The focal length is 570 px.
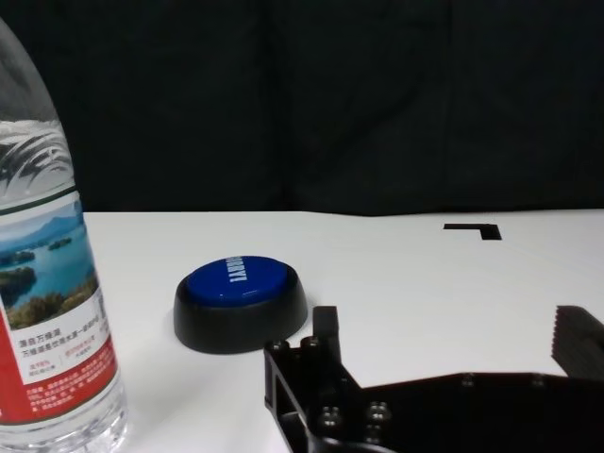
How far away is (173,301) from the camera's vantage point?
16.49 inches

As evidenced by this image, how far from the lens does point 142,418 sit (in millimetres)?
293

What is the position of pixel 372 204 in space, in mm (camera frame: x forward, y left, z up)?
(566, -61, 30)

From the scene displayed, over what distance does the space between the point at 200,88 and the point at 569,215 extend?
0.372m

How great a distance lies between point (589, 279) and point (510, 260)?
0.197 ft

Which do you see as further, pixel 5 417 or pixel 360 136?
pixel 360 136

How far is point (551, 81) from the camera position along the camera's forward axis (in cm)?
49.2

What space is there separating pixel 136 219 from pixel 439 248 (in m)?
0.329

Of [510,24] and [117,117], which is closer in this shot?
[510,24]

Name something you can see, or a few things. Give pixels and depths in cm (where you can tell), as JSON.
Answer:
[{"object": "water bottle", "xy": [51, 284]}, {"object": "button", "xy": [240, 282], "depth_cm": 35.1}]

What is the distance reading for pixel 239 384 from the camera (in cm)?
31.3

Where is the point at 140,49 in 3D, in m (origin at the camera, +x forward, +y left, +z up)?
(0.555, 0.164, 0.178)

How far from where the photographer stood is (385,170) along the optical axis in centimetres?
55.1

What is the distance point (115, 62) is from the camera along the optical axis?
56.3cm

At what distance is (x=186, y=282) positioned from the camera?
36.7 centimetres

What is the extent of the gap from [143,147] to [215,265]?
274 millimetres

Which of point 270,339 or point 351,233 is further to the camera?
point 351,233

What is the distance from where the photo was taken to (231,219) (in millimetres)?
595
